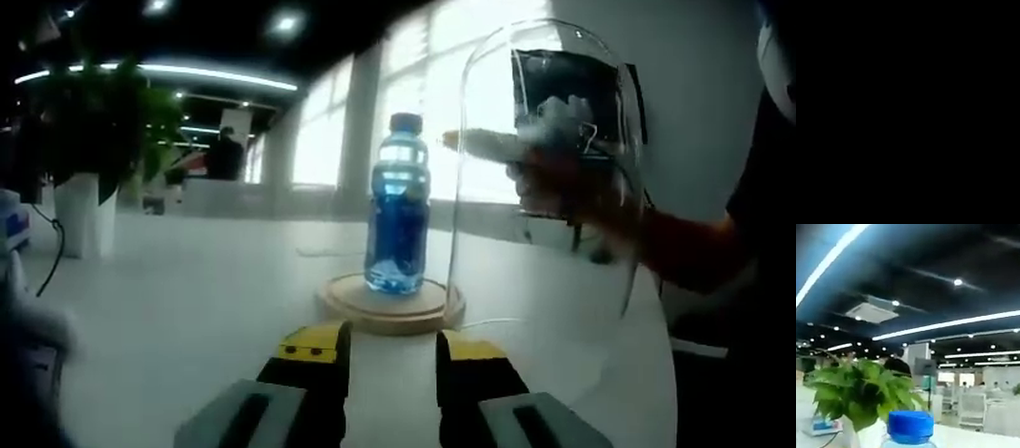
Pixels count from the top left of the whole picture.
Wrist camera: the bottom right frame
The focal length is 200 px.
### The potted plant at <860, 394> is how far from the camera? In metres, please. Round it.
around 0.54 metres

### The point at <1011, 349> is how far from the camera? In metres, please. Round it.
around 4.72 metres

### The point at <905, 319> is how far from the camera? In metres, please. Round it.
around 4.63 metres

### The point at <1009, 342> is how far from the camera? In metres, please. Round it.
around 4.85 metres

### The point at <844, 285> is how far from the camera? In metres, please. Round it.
around 3.61 metres

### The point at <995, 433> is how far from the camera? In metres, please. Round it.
around 0.94 metres

